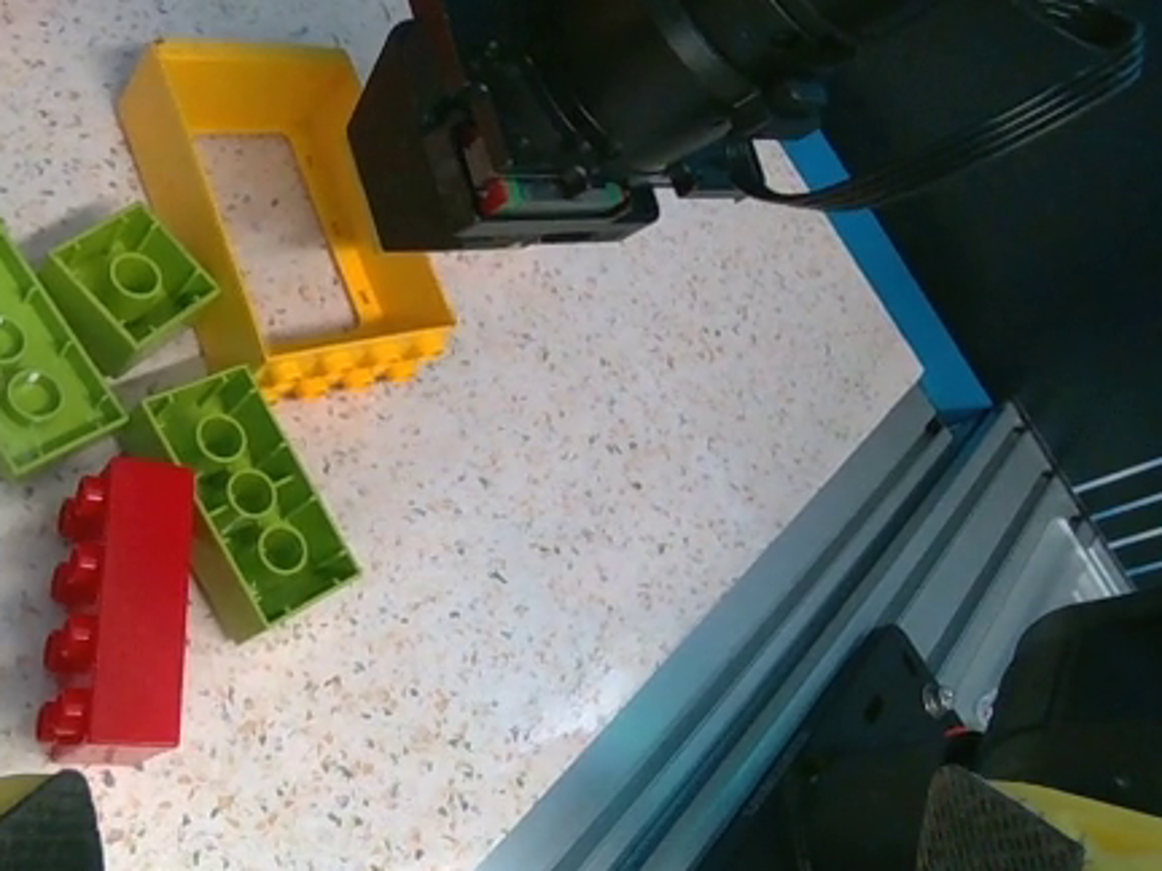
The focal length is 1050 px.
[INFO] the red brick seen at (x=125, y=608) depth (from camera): 224 millimeters
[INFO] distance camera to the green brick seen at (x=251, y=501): 270 millimeters
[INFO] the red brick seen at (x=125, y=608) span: 64 millimeters
